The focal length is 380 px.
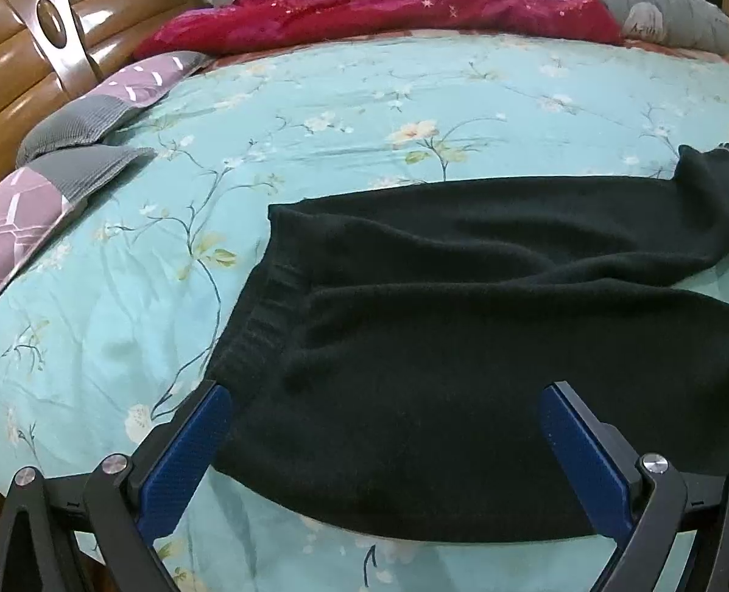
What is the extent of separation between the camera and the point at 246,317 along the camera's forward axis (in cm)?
30.1

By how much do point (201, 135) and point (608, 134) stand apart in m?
0.705

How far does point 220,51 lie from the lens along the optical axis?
0.932 metres

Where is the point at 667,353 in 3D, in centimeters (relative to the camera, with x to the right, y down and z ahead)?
(23.1, 4.9, 21.6)

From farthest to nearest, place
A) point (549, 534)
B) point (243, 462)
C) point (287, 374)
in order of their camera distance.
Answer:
point (287, 374), point (243, 462), point (549, 534)

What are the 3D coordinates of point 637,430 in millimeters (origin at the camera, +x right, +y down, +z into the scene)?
(180, 94, 190)

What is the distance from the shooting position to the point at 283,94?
0.652 meters

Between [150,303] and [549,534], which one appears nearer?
[549,534]

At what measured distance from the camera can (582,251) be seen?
305 mm

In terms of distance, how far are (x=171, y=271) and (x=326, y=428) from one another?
0.240m

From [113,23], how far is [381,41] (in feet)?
3.365

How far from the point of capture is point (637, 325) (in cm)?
23.5

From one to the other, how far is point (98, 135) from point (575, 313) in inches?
31.73

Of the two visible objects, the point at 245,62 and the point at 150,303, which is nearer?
the point at 150,303

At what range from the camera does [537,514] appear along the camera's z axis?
0.601 feet

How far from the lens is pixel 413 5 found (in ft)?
2.794

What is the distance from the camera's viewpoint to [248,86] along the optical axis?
714 millimetres

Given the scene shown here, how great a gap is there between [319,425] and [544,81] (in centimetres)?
81.8

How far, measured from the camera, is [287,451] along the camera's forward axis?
225mm

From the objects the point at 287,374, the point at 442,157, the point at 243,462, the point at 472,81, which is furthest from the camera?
the point at 472,81

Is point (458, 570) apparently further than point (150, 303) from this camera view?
No

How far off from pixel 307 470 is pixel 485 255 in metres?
0.216

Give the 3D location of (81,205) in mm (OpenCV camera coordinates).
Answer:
(-444, -131, 450)
